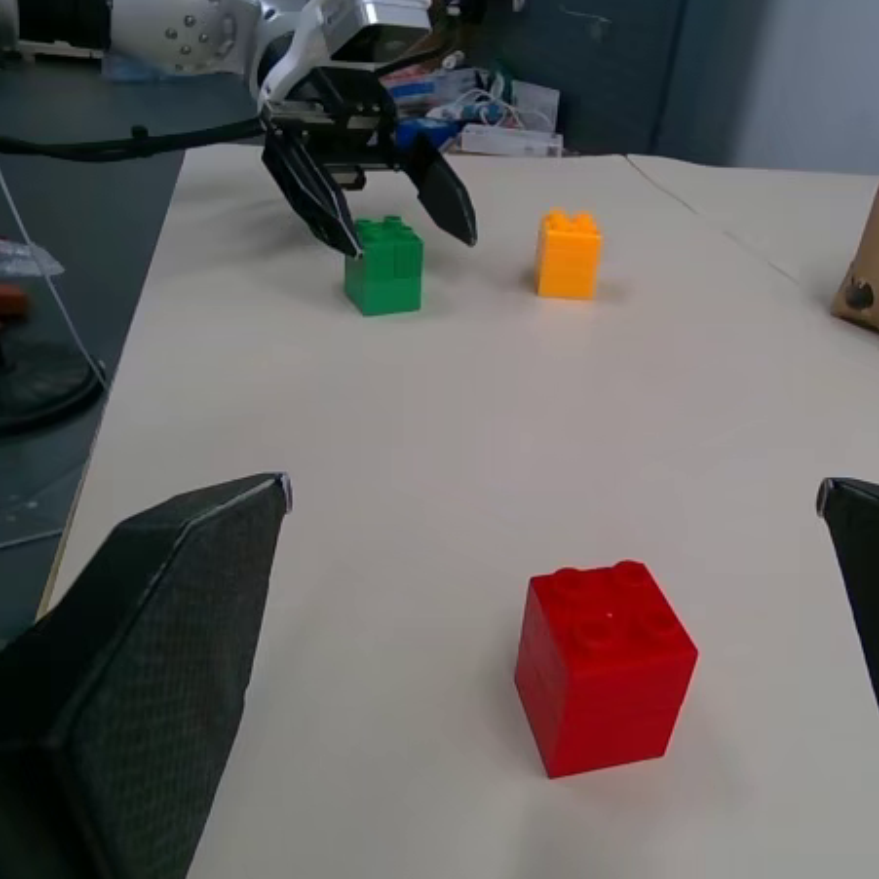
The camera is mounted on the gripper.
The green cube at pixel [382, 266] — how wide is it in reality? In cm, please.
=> 3.8cm
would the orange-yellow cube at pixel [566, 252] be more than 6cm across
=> No
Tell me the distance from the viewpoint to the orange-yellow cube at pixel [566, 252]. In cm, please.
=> 40.4cm
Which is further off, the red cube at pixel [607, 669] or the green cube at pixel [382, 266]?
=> The green cube
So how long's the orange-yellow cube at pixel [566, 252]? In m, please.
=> 0.047m
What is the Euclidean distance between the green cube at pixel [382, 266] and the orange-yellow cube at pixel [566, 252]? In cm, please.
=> 10.0cm
